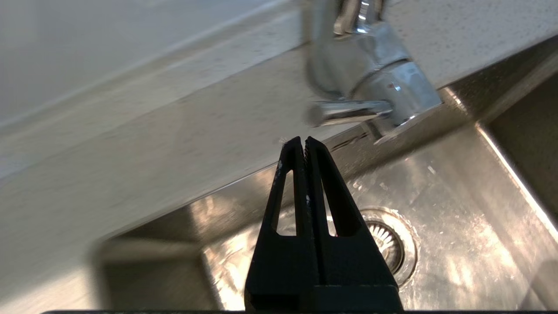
How much farther the spot at pixel 420,271 is than the spot at pixel 27,221 from the camera: 12.5 cm.
Of the spot at pixel 190,84 and the spot at pixel 514,133, the shallower in depth is the spot at pixel 190,84.
The spot at pixel 444,262 sits 40.4 cm from the camera.
From the viewpoint of this photo, the spot at pixel 36,194 is 28.5 cm away.
Relative to the camera, the spot at pixel 466,293 sits at a depth of 39.1 cm.
